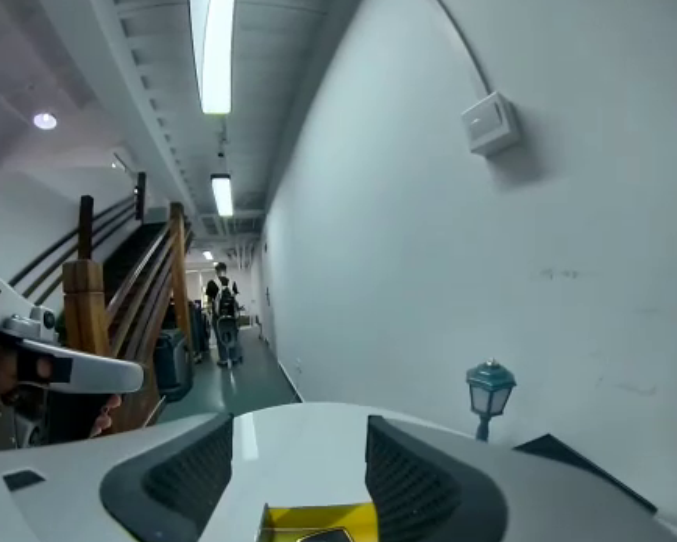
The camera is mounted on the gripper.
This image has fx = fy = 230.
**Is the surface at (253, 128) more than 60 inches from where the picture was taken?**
Yes

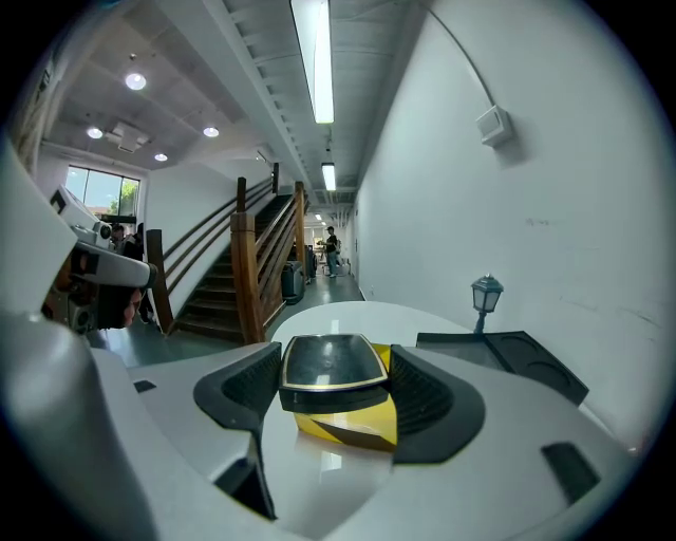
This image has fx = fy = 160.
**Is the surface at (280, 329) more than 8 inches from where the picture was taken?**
Yes

